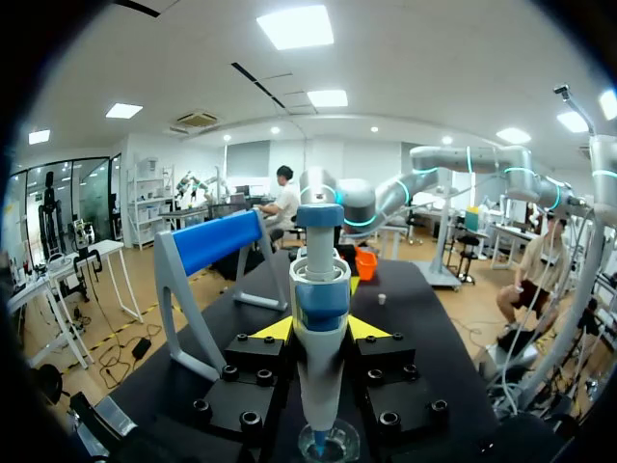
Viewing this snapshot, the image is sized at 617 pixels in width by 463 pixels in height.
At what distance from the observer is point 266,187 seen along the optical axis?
19.142 ft

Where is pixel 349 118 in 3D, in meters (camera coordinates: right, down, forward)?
(0.614, -2.399, 3.454)

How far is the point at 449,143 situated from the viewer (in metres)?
3.916

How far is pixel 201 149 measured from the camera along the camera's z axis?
4905 mm

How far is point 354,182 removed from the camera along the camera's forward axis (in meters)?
0.528

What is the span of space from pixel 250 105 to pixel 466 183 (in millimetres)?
5881

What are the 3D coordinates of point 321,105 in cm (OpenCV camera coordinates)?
(6.1, -237.6, 303.0)

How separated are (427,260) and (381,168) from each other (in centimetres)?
295.7

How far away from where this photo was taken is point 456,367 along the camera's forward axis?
0.976 ft

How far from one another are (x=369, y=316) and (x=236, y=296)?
0.385m

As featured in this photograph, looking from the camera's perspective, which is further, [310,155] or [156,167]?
[310,155]

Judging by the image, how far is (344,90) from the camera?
8.048ft

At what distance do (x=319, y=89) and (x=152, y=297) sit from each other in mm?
3541

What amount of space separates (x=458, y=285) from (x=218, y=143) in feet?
22.002

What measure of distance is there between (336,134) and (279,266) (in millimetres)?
4976

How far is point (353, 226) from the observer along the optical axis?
1.813ft

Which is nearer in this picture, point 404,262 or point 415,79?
point 404,262

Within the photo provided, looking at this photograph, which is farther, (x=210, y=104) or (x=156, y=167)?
(x=156, y=167)

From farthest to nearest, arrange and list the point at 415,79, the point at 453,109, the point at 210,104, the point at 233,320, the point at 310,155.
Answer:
the point at 310,155, the point at 210,104, the point at 453,109, the point at 415,79, the point at 233,320

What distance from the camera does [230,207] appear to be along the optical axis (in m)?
1.808

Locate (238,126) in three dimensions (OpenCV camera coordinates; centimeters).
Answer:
(-175.1, -251.7, 376.4)

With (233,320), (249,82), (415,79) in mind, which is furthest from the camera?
(249,82)

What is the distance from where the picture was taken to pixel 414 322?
0.475 metres
